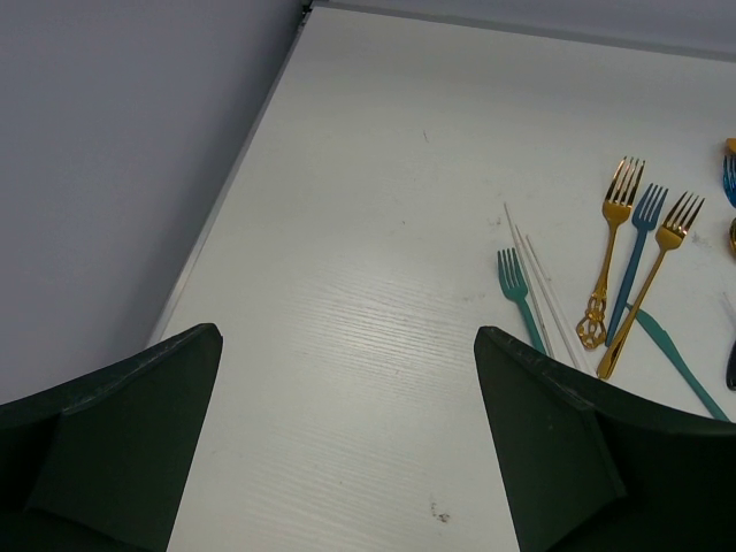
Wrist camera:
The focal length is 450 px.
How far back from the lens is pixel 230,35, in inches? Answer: 19.7
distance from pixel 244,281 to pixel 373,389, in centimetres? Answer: 16.5
